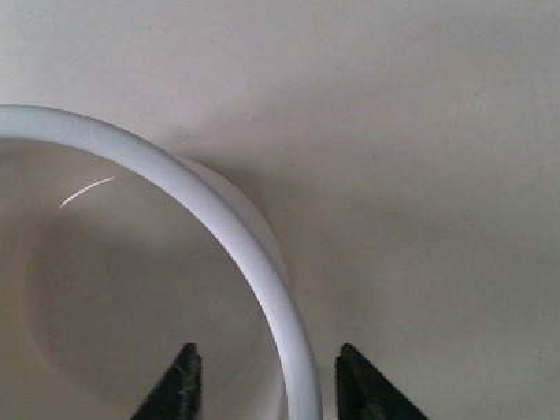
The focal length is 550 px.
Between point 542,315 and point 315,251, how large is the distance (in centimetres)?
6.9

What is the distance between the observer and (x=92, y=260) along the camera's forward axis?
0.163 meters

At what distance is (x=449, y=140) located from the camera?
164 millimetres

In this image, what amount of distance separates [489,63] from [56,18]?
0.128 meters

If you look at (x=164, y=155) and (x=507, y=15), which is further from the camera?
(x=507, y=15)

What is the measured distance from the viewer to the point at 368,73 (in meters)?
0.164

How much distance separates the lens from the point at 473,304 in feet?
0.546

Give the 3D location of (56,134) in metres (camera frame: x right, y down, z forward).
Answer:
(-0.032, -0.011, 0.076)

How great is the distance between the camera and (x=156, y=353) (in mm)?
164

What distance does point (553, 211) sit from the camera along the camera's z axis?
6.52 inches

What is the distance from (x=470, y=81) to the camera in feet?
0.538

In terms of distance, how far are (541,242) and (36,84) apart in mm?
158

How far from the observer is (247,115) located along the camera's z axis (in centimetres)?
16.4

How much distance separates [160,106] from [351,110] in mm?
56

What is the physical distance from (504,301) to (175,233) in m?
0.100

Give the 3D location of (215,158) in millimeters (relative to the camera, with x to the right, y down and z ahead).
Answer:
(-20, -16, 164)

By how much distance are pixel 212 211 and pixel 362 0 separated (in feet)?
0.364

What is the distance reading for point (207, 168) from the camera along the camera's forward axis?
163mm

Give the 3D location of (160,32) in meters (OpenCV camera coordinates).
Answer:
(-0.036, -0.053, 0.163)

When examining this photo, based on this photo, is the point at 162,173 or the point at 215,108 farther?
the point at 215,108
